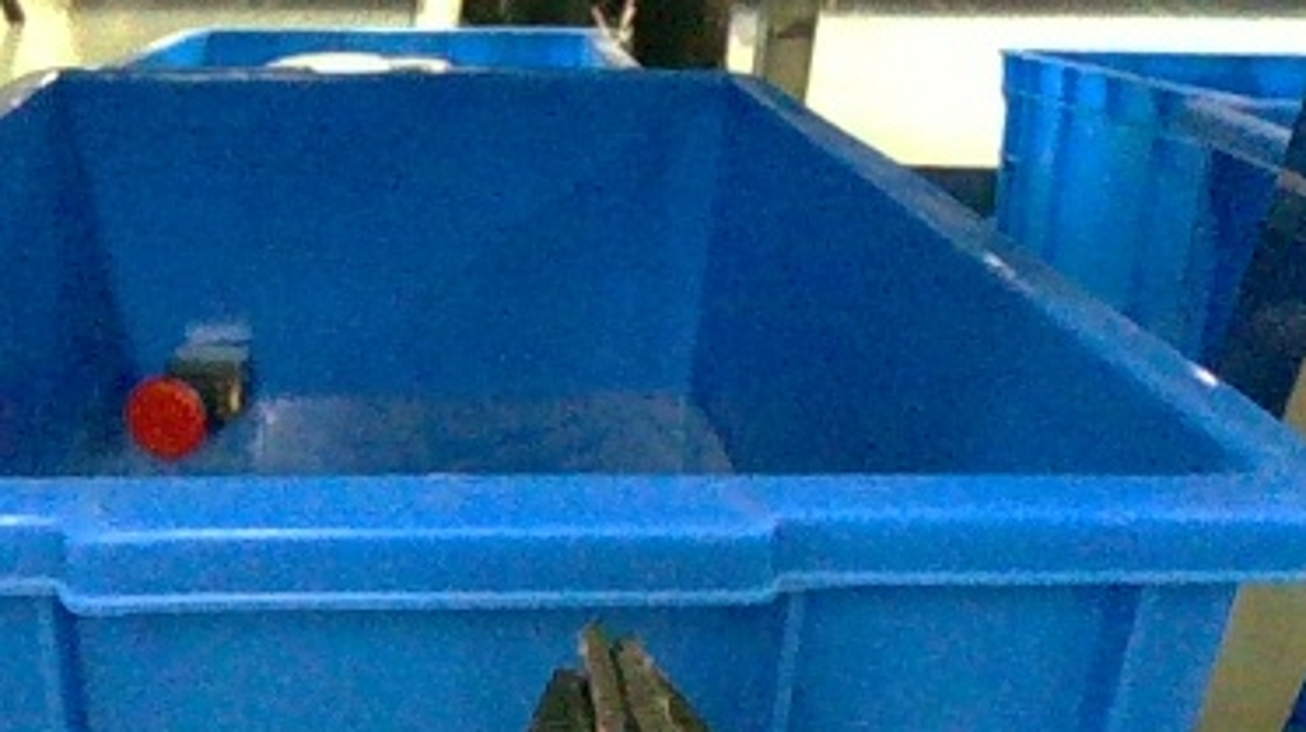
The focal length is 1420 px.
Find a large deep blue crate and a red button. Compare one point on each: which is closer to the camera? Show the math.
Large deep blue crate: pixel (383, 534), depth ≈ 23.9 cm
Red button: pixel (173, 415), depth ≈ 65.9 cm
Compare the depths: 23.9 < 65.9
Answer: large deep blue crate
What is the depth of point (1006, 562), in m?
0.25
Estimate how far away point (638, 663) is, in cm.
9.3
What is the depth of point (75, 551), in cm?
23.7
